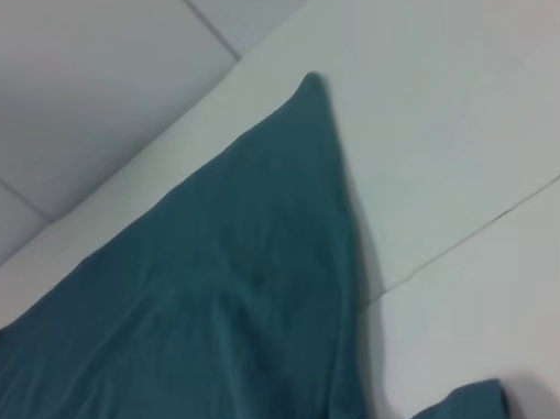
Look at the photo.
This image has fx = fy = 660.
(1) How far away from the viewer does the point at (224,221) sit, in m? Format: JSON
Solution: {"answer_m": 0.615}
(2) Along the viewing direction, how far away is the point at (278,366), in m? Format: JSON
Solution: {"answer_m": 0.420}
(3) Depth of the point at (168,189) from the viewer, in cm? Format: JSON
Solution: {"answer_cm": 78.4}
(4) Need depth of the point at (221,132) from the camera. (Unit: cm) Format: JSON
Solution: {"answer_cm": 79.5}
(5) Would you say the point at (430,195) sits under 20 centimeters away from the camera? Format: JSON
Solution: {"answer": false}
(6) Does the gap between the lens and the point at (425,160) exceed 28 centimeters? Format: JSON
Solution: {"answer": true}
